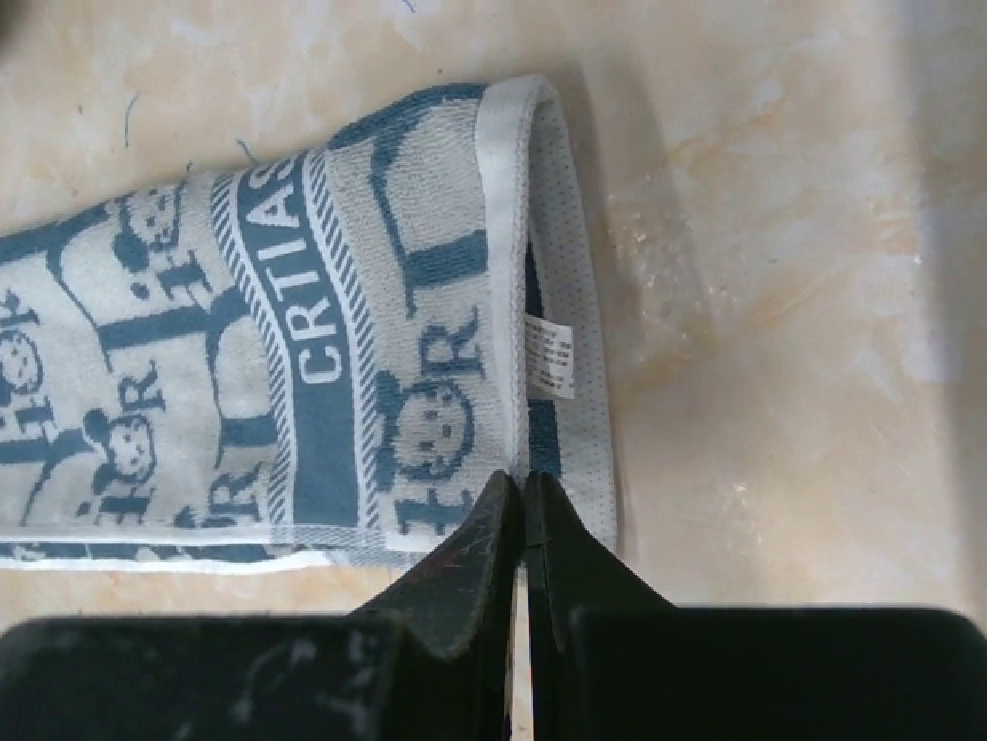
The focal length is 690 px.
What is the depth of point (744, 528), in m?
0.176
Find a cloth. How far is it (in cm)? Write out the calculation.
Position in the image: (195, 380)
Edges: (205, 174), (247, 567)
Span in the image = sqrt((247 - 205)^2 + (567 - 174)^2) = 395 px
Actual span: about 12.9 cm
Distance from the camera = focal length * actual span / span in the image = 690 * 12.9 / 395 = 22.5 cm
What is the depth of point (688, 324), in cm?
16.8
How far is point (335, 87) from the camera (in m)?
0.188
